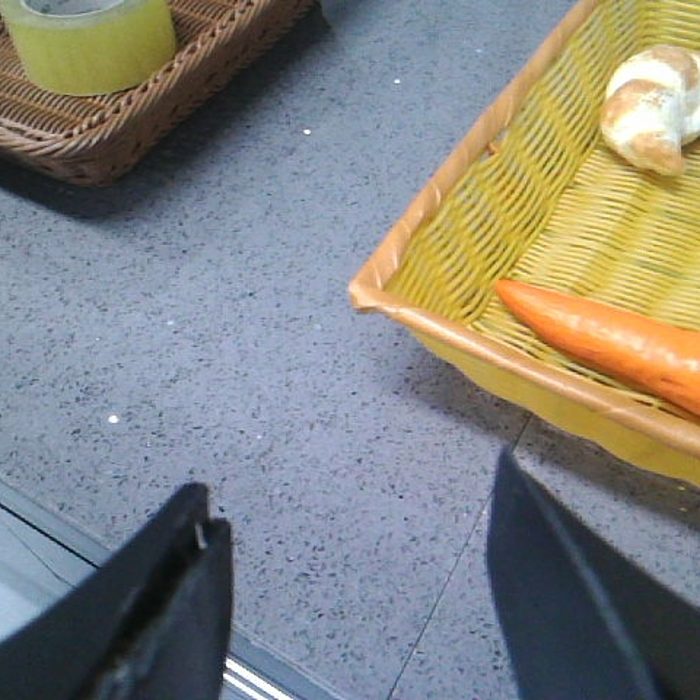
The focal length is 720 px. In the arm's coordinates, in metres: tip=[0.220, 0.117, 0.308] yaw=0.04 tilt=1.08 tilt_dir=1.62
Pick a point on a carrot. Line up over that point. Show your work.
Carrot: pixel (659, 355)
Where the gripper would land: below the picture
Gap right in the picture ≈ 0.130 m
Gap up in the picture ≈ 0.144 m
Picture right, in the arm's axes = (cos(yaw), sin(yaw)) = (cos(0.04), sin(0.04)) = (0.999, 0.040)
Picture up, in the arm's axes = (-sin(yaw), cos(yaw)) = (-0.040, 0.999)
Move = gap right × picture right + gap up × picture up = 0.130 × (0.999, 0.040) + 0.144 × (-0.040, 0.999) = (0.124, 0.149) m
Target = tip + move = (0.220, 0.117) + (0.124, 0.149) = (0.344, 0.266) m
Distance to move = √(0.124² + 0.149²) = 0.194 m
Lined up to begin with (within 0.02 m)? 0.194 ≥ 0.02, so no
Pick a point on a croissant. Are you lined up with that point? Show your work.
Croissant: pixel (674, 95)
Where the gripper would land: below the picture
Gap right in the picture ≈ 0.186 m
Gap up in the picture ≈ 0.323 m
Picture right, in the arm's axes = (cos(yaw), sin(yaw)) = (cos(0.04), sin(0.04)) = (0.999, 0.040)
Picture up, in the arm's axes = (-sin(yaw), cos(yaw)) = (-0.040, 0.999)
Move = gap right × picture right + gap up × picture up = 0.186 × (0.999, 0.040) + 0.323 × (-0.040, 0.999) = (0.173, 0.330) m
Target = tip + move = (0.220, 0.117) + (0.173, 0.330) = (0.393, 0.447) m
Distance to move = √(0.173² + 0.330²) = 0.373 m
Lined up (within 0.02 m)? 0.373 ≥ 0.02, so no
